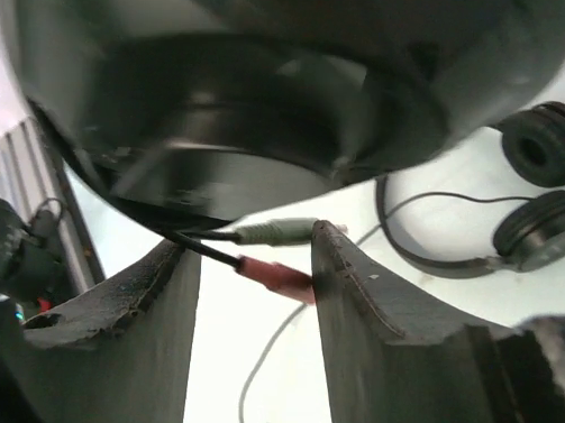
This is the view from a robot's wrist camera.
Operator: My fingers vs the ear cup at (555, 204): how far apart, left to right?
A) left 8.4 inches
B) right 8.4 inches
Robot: B) right 8.4 inches
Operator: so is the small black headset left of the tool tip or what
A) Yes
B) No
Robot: B) No
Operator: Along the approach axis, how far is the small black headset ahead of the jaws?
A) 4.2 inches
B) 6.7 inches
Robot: B) 6.7 inches
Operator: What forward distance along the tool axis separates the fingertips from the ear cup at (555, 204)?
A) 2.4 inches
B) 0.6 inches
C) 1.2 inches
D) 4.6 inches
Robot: D) 4.6 inches
